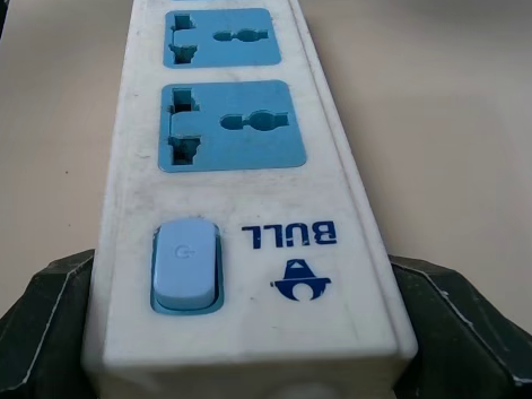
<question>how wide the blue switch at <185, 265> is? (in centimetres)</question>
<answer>1.2 centimetres.</answer>
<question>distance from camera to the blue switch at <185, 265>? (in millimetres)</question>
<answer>76 millimetres.</answer>
